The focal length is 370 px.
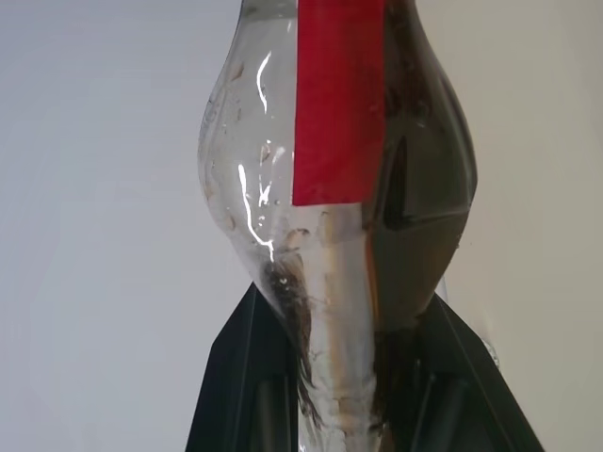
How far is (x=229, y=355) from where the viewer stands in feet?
0.210

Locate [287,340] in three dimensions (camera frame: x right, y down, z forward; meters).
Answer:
(-0.002, 0.020, 0.066)

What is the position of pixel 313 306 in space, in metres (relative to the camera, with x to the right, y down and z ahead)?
(0.002, 0.013, 0.062)

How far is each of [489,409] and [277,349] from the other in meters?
0.036

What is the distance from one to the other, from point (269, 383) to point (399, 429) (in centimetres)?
3.0

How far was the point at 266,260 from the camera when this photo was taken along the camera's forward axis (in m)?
0.064

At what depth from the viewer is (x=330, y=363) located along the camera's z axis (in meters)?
0.065

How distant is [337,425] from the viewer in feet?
0.234

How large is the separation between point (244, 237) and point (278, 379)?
2.5cm

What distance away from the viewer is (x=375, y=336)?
0.065 m

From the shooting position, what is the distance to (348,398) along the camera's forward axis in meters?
0.068

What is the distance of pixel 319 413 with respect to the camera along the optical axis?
7.2 cm

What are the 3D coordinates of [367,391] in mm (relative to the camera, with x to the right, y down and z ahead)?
(12, 30, 69)

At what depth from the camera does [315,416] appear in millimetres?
73

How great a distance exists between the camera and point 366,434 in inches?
2.85

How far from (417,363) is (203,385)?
1.46 inches
